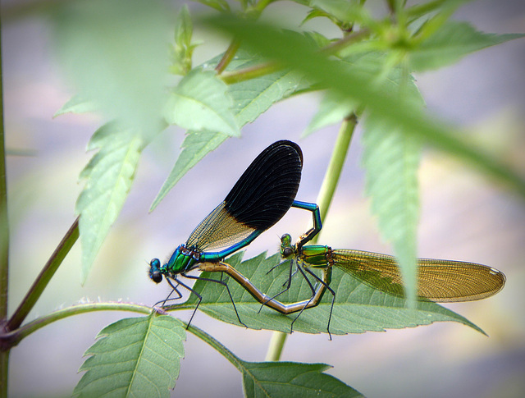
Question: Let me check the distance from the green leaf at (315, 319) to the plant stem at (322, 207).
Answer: That's roughly 0.02 m.

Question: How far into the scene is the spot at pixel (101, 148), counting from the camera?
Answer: Estimated at 0.11 m.

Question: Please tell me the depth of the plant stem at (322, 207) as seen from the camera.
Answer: About 0.15 m from the camera.

